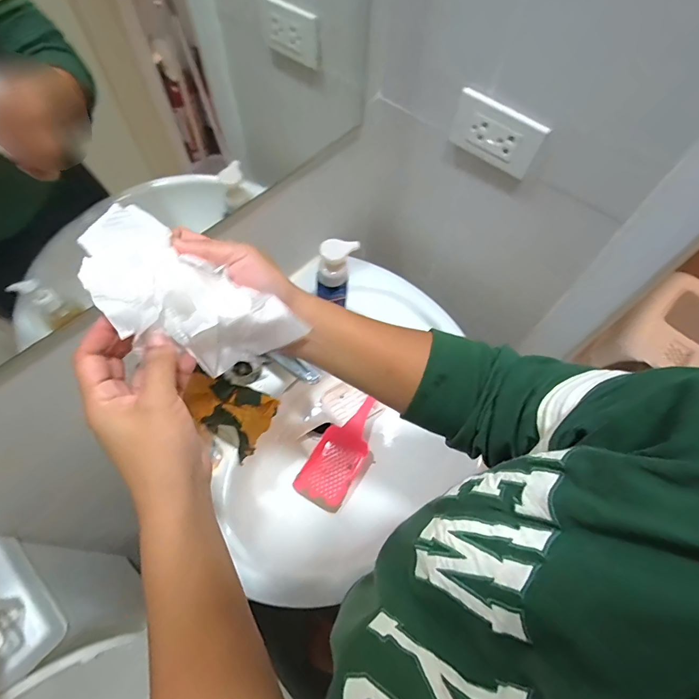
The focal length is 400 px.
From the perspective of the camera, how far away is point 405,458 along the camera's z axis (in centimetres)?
68.2

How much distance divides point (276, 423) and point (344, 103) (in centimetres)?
56.0

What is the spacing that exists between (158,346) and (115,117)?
1.427 metres

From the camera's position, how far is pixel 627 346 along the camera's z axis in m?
1.133

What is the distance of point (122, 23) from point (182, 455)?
1.618 meters

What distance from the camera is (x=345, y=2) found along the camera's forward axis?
0.540 metres

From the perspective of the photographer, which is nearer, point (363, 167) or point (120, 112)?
point (363, 167)

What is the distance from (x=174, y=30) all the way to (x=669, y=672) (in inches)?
75.90

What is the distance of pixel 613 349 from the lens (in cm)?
114.6

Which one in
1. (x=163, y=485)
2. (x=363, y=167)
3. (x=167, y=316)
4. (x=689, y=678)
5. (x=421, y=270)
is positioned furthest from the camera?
(x=421, y=270)

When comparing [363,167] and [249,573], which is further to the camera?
[363,167]

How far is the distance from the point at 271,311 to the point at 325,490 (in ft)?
1.575

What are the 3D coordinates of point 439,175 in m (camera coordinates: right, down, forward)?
(0.139, -0.269, 0.614)

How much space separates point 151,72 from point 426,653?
6.137ft

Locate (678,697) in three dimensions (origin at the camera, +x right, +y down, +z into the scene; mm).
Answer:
(109, 116, 132)

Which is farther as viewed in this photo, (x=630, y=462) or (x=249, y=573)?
(x=249, y=573)

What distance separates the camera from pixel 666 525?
0.529 ft

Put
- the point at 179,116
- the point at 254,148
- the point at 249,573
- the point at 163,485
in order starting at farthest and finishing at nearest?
the point at 179,116 → the point at 254,148 → the point at 249,573 → the point at 163,485

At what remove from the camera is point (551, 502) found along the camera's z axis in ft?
0.673

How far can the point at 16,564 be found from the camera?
51.6cm

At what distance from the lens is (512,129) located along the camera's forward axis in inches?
19.24

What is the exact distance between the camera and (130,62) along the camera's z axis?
1.318 metres

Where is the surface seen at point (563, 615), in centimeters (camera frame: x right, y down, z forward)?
(9.2, 11.5, 17.1)
